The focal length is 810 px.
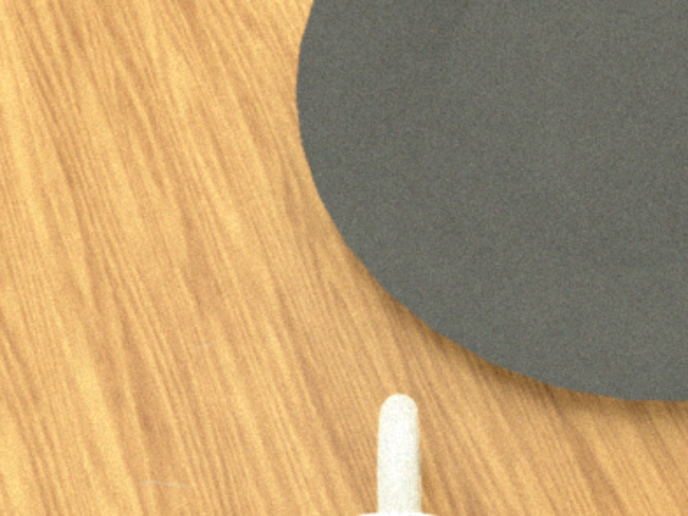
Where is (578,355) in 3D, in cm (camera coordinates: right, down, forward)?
(8.0, 3.3, 27.0)

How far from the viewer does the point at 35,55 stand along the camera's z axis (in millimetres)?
367

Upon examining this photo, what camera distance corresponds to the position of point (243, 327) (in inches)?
12.06

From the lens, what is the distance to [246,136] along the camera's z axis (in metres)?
0.340

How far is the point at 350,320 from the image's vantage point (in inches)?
11.92

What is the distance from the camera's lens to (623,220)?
0.994 ft

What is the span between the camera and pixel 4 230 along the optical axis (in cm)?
33.3

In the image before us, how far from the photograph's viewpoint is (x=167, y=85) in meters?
0.354

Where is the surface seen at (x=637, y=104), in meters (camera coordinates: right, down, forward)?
(0.119, -0.062, 0.322)

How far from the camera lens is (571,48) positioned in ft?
1.102
